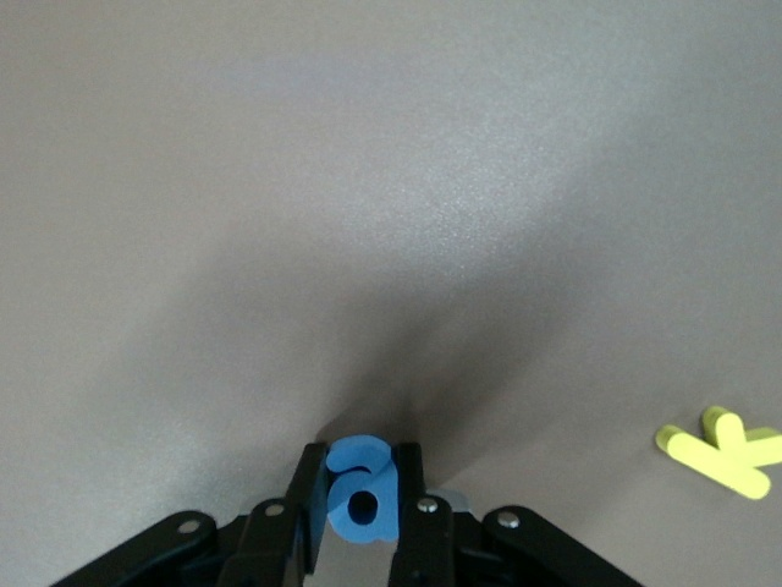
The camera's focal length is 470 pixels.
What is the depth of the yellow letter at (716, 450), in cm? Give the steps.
Actual size ≈ 2.1 cm
Edge pixels: (706, 477), (733, 413)
Size in pixels = √((733 − 706)² + (477 − 413)²) = 69 px
Depth = focal length × actual size ÷ size in pixels = 470 × 2.1 ÷ 69 = 14.3 cm
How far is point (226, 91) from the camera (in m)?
0.15
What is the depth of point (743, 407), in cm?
14.8
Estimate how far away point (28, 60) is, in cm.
15.6
